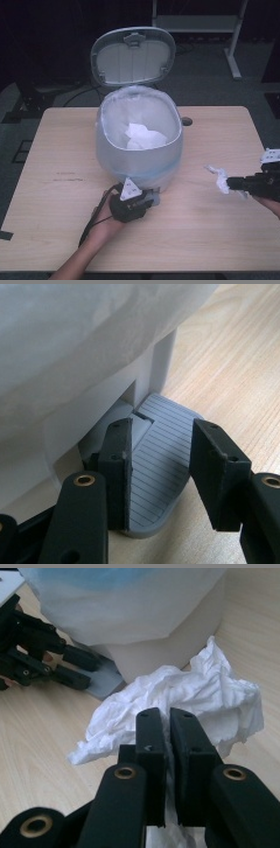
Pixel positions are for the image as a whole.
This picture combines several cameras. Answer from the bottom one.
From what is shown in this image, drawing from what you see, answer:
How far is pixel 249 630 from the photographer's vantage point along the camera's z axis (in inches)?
13.04

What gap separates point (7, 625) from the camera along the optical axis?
285 mm

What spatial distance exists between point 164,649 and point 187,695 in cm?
18.5

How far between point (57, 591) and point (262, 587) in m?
0.295

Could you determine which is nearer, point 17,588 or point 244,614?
point 17,588

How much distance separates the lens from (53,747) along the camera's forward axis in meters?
0.297

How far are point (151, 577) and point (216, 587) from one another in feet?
0.418

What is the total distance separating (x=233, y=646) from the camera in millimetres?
322

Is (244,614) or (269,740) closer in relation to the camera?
(269,740)

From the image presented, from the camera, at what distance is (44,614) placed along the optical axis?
24.7 cm

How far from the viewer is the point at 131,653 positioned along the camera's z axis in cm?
26.6

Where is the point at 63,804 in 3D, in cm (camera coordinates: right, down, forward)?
(-7.3, 9.3, 25.6)

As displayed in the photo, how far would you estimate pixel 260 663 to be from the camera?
29.9 centimetres

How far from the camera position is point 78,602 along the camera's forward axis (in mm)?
214

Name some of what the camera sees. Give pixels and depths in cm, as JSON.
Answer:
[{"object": "pedal", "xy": [104, 678], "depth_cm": 32.7}]

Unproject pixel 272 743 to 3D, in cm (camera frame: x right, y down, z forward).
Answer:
(12.0, 3.3, 24.4)

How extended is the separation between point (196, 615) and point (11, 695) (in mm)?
261

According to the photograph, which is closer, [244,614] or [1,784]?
[1,784]
